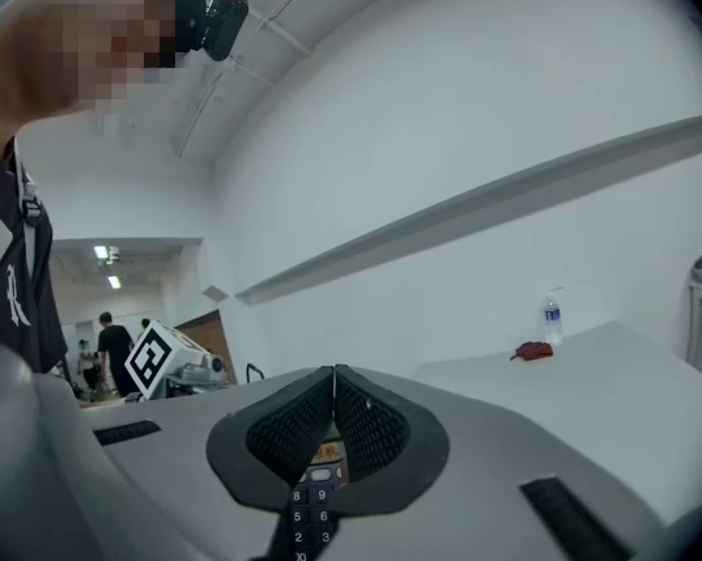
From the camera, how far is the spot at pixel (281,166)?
around 102.4 centimeters
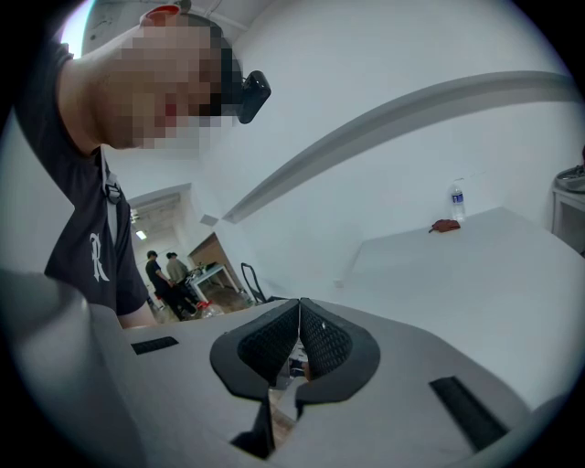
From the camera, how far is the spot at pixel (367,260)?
around 65.0 centimeters
